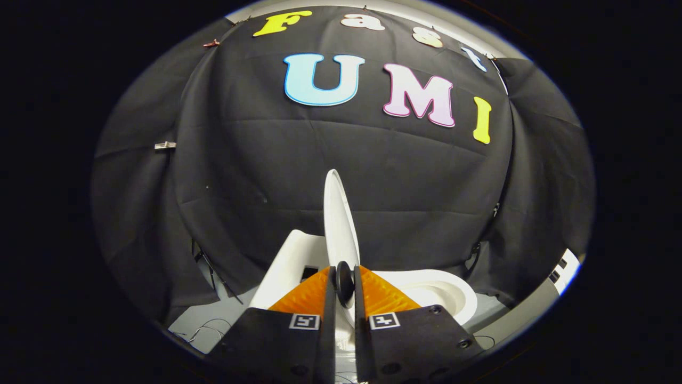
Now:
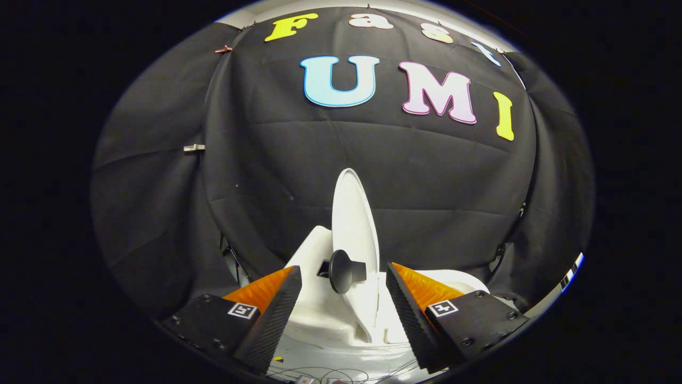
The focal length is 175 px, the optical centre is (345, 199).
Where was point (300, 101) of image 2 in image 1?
[280, 99]
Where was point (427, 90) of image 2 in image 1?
[409, 93]
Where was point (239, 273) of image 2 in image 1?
[214, 280]
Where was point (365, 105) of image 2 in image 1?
[345, 105]
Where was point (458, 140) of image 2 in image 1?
[435, 142]
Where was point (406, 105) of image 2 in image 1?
[387, 107]
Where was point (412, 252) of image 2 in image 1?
[389, 253]
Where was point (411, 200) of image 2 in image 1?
[387, 201]
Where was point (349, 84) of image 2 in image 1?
[331, 82]
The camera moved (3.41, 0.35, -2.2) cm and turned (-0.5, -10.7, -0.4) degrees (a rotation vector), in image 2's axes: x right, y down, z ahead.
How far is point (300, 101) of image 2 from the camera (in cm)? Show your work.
In image 1: (280, 99)
Lens distortion: too large to triangulate
Estimated depth ~ 60.4 cm
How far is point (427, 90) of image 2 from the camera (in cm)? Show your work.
In image 1: (409, 93)
Lens distortion: too large to triangulate
Estimated depth ~ 54.9 cm
